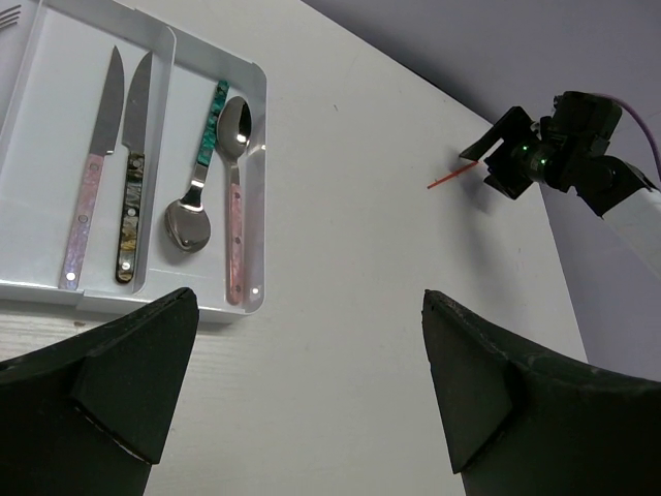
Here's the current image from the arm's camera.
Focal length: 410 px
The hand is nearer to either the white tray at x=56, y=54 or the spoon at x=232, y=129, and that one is the spoon.
